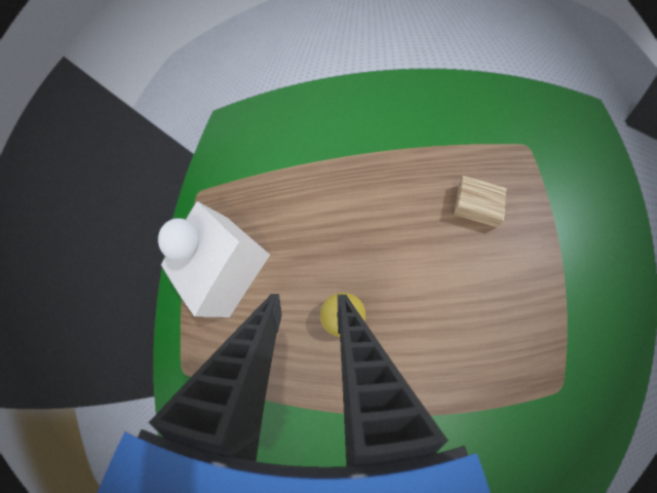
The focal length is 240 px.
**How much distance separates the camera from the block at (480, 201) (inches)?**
about 7.4 in

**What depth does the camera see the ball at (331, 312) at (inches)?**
about 7.5 in

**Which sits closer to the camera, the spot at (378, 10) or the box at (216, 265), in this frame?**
the box at (216, 265)

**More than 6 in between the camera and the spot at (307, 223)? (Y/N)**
Y

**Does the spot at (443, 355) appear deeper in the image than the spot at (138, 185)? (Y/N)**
N

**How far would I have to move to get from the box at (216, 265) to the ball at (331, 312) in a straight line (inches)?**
about 4.7 in

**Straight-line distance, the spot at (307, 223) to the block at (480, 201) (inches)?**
about 7.1 in

